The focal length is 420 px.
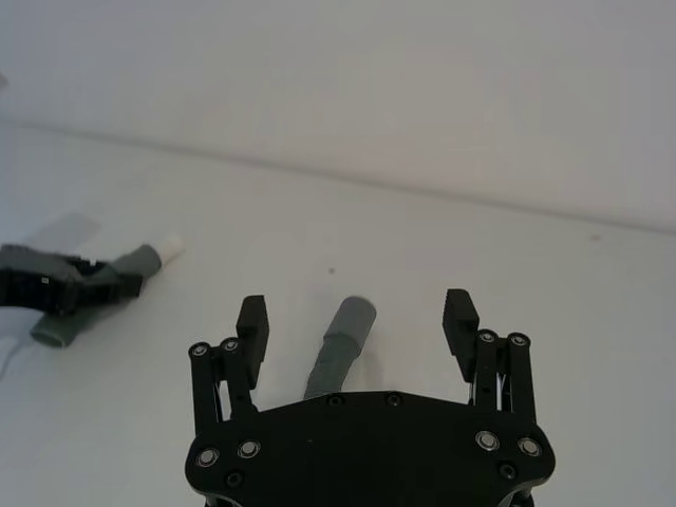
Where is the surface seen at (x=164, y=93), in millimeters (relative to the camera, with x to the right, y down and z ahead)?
(-205, -186, 480)

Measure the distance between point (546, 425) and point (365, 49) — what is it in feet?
1.14

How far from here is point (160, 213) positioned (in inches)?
17.04

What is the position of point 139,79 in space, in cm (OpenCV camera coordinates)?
(-23.1, -20.1, 47.5)

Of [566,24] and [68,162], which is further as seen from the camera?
[68,162]

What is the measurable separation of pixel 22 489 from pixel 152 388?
8.0 cm

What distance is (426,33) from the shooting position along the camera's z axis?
0.37m

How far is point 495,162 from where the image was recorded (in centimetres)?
43.0

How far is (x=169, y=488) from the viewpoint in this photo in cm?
22.9

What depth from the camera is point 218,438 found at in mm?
107

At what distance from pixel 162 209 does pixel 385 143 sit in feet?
0.81

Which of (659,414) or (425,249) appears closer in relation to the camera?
(659,414)

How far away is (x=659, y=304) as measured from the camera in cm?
35.6

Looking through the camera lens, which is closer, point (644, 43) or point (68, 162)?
point (644, 43)

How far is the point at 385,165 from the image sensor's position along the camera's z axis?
468 mm

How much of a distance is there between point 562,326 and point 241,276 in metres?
0.27

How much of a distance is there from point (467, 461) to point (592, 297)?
32.7 cm

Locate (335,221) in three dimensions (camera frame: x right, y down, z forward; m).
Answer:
(-0.005, -0.033, 0.434)

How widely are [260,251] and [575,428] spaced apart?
28.3 cm

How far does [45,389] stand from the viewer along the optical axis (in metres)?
0.27

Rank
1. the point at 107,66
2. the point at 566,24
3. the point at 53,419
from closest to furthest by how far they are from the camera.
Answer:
1. the point at 53,419
2. the point at 566,24
3. the point at 107,66

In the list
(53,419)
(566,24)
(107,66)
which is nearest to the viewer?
(53,419)

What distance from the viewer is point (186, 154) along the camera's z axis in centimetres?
52.6
